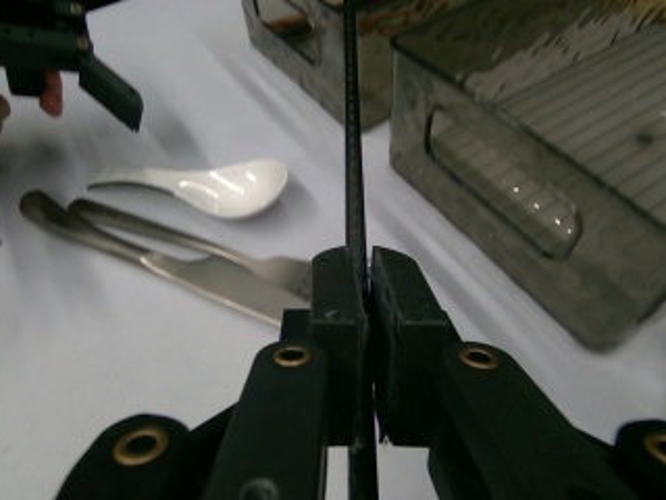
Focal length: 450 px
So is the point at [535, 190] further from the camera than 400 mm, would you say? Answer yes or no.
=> No.
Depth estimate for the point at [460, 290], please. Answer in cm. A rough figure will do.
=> Roughly 22 cm.
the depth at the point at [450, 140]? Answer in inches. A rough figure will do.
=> Roughly 11 in.
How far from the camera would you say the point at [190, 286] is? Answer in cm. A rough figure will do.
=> Roughly 23 cm.
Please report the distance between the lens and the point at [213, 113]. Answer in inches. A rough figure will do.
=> Roughly 12 in.
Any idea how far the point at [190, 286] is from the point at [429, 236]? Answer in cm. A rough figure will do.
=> Roughly 12 cm.
